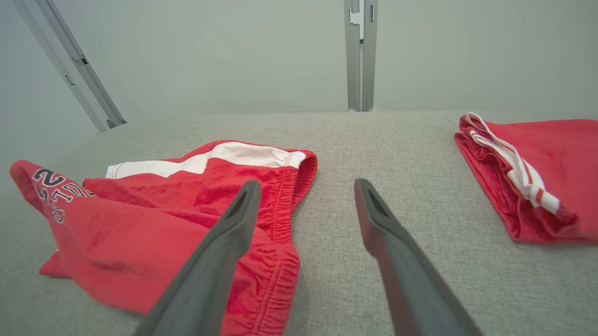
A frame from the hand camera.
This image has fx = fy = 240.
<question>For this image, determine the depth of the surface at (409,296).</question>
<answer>6.2 centimeters</answer>
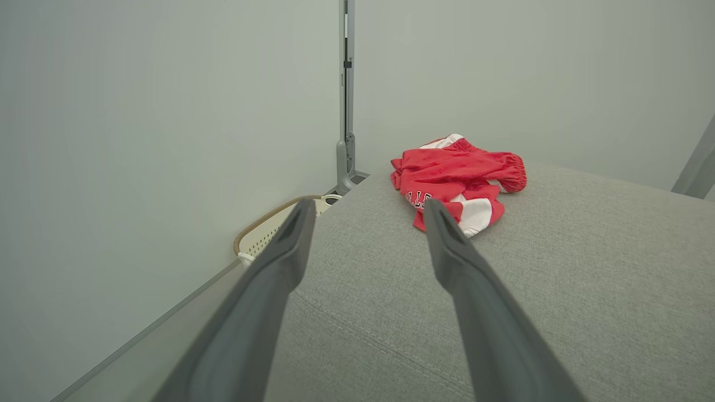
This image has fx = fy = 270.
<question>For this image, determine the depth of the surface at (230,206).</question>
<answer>60.9 centimeters</answer>
